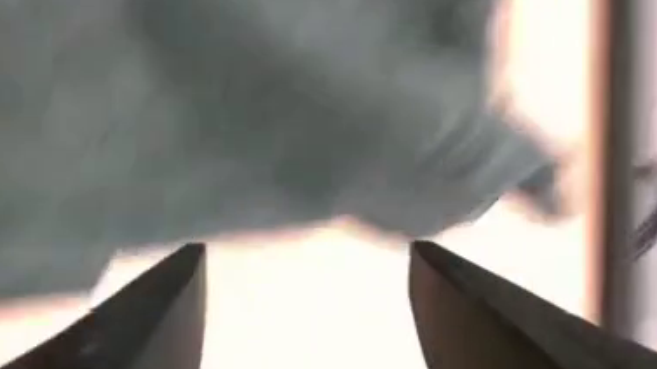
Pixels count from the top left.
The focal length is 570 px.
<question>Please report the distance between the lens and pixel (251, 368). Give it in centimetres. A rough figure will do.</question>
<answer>roughly 30 cm</answer>
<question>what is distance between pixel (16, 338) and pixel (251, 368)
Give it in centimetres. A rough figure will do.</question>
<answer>roughly 12 cm</answer>
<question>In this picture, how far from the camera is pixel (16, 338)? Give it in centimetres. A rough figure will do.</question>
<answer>roughly 24 cm</answer>
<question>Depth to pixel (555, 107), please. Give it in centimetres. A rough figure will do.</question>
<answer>roughly 39 cm</answer>
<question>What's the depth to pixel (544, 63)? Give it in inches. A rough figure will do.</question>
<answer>roughly 15 in</answer>
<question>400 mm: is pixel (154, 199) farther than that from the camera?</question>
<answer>nope</answer>
